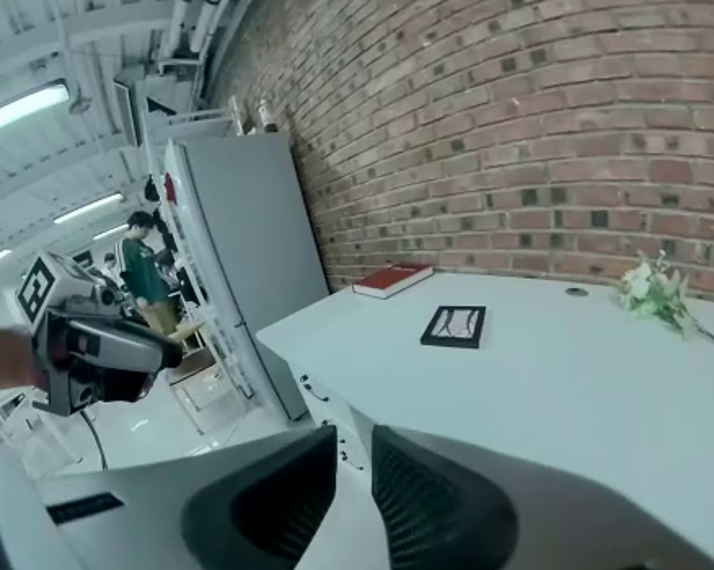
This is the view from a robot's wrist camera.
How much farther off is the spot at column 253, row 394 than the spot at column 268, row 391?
About 416 millimetres
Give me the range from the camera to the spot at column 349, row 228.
About 1159 millimetres
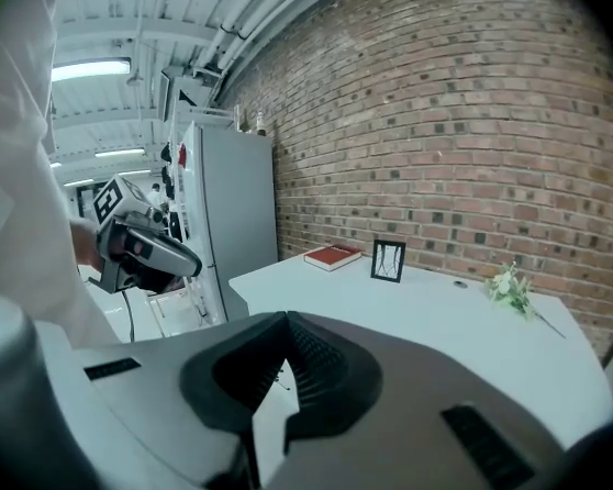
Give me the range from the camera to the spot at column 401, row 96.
About 519 millimetres
